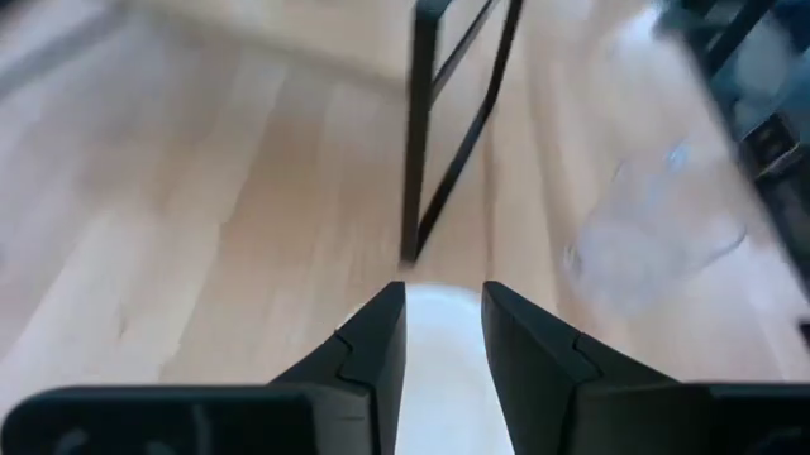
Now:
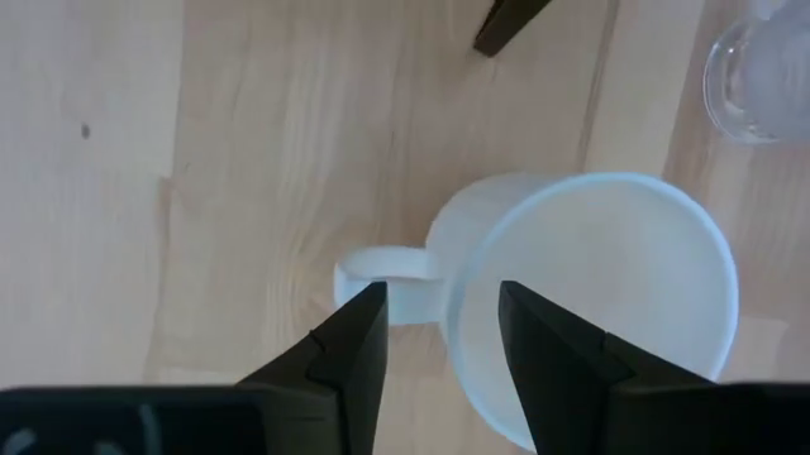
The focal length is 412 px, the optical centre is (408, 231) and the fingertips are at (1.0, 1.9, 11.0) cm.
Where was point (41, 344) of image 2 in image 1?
out of view
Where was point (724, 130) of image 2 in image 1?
[582, 297]
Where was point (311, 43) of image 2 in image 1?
[294, 268]
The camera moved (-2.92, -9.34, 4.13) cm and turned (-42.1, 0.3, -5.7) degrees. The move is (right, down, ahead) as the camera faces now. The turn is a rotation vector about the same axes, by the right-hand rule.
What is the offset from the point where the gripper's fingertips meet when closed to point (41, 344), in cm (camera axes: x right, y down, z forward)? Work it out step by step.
In image 1: out of view, so can't triangulate
Depth by eye ≈ 19.1 cm
Right of the camera ≈ -17.3 cm
Down from the camera ≈ 5.3 cm
Offset = (right, down, depth) − fingertips = (-17.3, 5.3, 19.1) − (1.0, 1.9, 11.0) = (-18.3, 3.4, 8.1) cm
Between the fingers? no
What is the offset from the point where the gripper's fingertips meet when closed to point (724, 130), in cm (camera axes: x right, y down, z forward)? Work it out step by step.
In image 1: (582, 297)
Lens distortion: small
With the camera's turn undone = (582, 297) rotated by (42.1, -0.3, 5.7) degrees = (615, -13)
Disparity in y = -13 − 130 = -143 px
Pixels from centre = -13 − 231 = -244 px
Depth = (focal length × move down − pixels from centre × move ahead) ÷ disparity = (412 × (-9.34) − (-244) × 4.13) ÷ (-143) = (-3848.08 − (-1007.72)) ÷ (-143) = -2840.36 ÷ (-143) = 19.9 cm
Right of the camera ≈ 15.5 cm
Down from the camera ≈ -5.0 cm
Offset = (right, down, depth) − fingertips = (15.5, -5.0, 19.9) − (1.0, 1.9, 11.0) = (14.5, -6.9, 8.9) cm
Between the fingers? no
